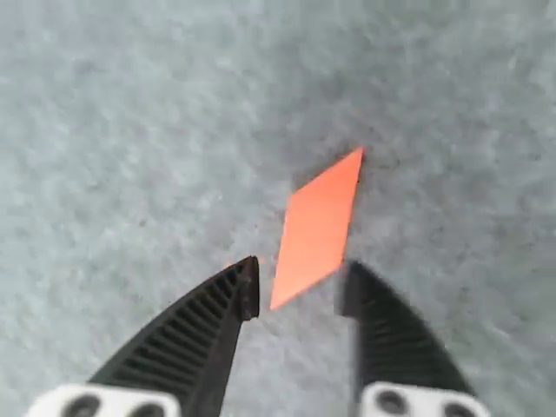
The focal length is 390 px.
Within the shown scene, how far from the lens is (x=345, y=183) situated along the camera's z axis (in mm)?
155

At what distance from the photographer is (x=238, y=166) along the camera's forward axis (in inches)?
6.55

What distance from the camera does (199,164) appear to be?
17.1cm

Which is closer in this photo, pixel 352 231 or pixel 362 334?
pixel 362 334

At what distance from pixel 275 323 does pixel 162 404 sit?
0.330 feet

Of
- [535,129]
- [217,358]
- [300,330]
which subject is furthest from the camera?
[300,330]

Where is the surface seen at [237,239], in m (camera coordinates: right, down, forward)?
(-0.015, 0.016, 0.171)

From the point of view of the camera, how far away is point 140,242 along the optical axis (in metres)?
0.184

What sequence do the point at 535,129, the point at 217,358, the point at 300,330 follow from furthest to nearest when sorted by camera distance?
the point at 300,330 > the point at 535,129 > the point at 217,358

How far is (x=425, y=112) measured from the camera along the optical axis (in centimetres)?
14.5

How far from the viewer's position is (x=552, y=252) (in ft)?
0.457

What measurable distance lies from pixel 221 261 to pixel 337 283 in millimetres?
51

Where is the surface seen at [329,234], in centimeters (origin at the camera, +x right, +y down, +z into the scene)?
(2.3, 1.3, 16.0)

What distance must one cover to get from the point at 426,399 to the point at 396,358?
0.040 feet

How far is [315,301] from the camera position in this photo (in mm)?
165

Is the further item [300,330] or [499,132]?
[300,330]

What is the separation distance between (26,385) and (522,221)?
25.1cm

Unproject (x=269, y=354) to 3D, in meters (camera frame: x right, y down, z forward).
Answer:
(-0.002, 0.066, 0.174)

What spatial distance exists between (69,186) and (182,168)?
61mm

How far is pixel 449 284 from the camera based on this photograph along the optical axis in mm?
150

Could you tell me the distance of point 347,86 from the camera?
151mm

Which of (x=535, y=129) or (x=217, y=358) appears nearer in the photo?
(x=217, y=358)

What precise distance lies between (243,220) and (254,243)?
0.037 ft
